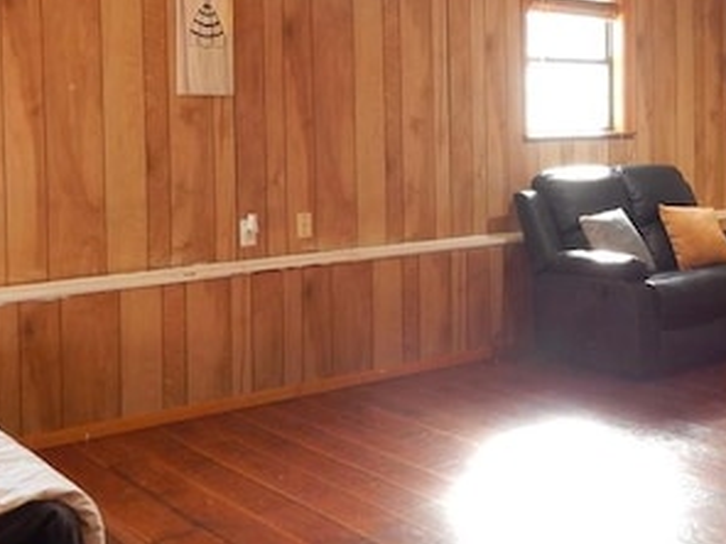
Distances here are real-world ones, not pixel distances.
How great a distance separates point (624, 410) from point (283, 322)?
156 cm

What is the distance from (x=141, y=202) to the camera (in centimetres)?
449

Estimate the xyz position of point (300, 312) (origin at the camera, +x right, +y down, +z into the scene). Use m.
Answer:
(-0.27, 0.18, 4.94)

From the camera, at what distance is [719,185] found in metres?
6.58

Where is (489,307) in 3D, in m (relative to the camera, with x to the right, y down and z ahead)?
(0.67, 0.19, 5.58)

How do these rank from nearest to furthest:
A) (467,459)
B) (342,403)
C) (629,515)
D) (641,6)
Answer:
(629,515) < (467,459) < (342,403) < (641,6)

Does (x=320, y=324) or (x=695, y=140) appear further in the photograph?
(x=695, y=140)

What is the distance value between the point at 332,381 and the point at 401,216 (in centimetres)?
85

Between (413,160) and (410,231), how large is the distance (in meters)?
0.35

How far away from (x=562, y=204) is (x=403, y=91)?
1.05 m

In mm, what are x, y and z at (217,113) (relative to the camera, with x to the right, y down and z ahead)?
(-616, -682, 4607)

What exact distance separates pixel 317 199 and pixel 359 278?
44 cm

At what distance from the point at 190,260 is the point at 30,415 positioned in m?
0.84

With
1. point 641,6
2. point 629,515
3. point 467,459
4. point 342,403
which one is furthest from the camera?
point 641,6

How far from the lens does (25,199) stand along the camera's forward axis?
13.9 feet

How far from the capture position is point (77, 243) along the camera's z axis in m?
4.37

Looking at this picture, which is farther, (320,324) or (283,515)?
(320,324)

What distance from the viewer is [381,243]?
16.9 feet

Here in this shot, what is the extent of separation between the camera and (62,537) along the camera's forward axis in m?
2.80

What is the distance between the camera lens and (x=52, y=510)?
280cm

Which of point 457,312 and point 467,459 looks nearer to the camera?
point 467,459

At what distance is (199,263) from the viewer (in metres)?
4.65

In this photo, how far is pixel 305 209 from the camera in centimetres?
490
